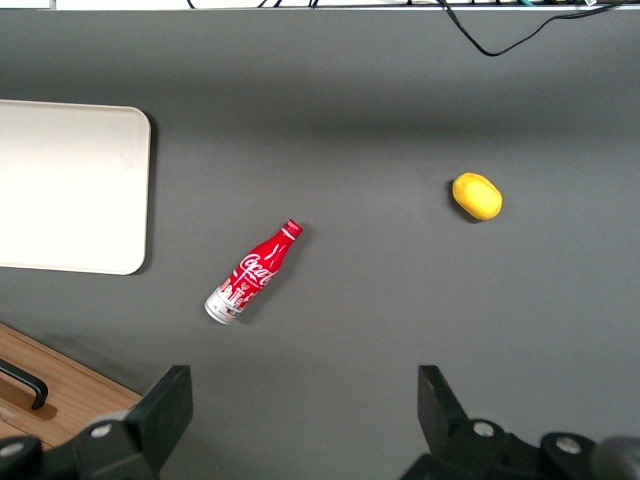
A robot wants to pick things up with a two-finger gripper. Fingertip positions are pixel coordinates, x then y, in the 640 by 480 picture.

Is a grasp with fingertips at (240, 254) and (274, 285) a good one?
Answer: Yes

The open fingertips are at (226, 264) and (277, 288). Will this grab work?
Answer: Yes

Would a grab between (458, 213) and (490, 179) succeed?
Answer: Yes

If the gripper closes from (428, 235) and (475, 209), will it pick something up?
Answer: No

